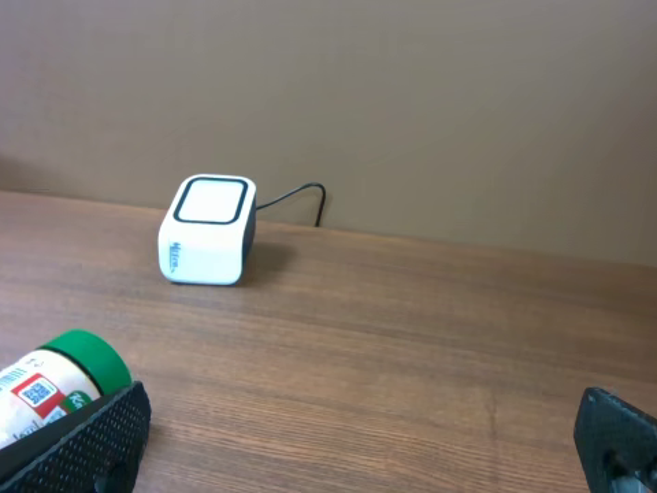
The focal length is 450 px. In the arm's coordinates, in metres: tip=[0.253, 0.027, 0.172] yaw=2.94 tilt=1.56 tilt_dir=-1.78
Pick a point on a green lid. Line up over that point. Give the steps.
Green lid: pixel (80, 344)
Spot straight below the gripper: below the image
Offset right in the image ≈ -0.175 m
Offset up in the image ≈ 0.160 m
Image right, in the arm's axes = (cos(yaw), sin(yaw)) = (cos(2.94), sin(2.94)) = (-0.980, 0.200)
Image up, in the arm's axes = (-sin(yaw), cos(yaw)) = (-0.200, -0.980)
Move = offset right × image right + offset up × image up = -0.175 × (-0.980, 0.200) + 0.160 × (-0.200, -0.980) = (0.139, -0.192) m
New position = tip + move = (0.253, 0.027) + (0.139, -0.192) = (0.392, -0.165) m
Distance to move = √(0.139² + (-0.192)²) = 0.237 m
Lined up already (within 0.02 m)? 0.237 ≥ 0.02, so no
